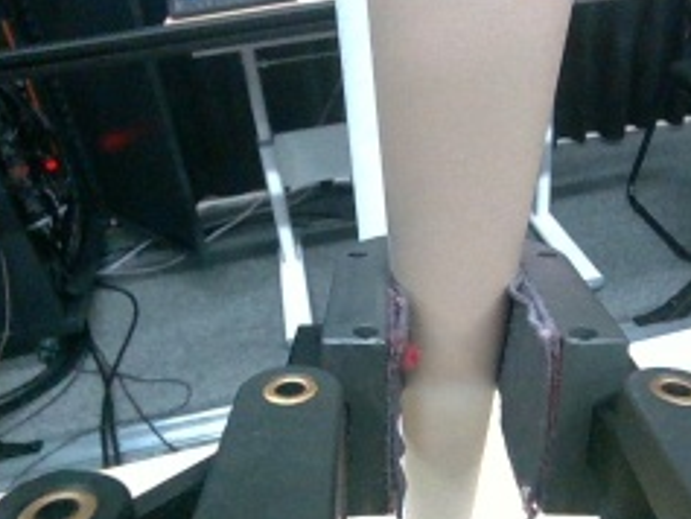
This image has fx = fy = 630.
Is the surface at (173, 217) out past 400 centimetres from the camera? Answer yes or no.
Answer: no
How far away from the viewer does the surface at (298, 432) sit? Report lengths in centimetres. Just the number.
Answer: 6.5
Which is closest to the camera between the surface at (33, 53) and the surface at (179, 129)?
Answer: surface at (33, 53)
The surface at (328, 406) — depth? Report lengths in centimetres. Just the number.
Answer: 6.9
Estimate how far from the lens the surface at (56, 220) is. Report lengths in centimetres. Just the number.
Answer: 154.3
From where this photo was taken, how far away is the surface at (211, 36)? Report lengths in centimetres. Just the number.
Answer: 92.3
